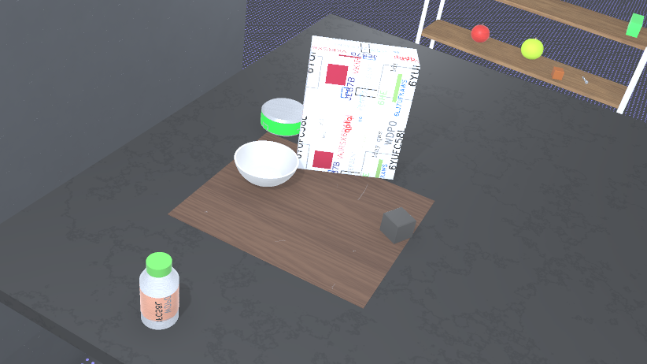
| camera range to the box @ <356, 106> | 42.1 in |
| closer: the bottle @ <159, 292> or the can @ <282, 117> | The bottle |
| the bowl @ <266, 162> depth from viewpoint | 44.6 in |
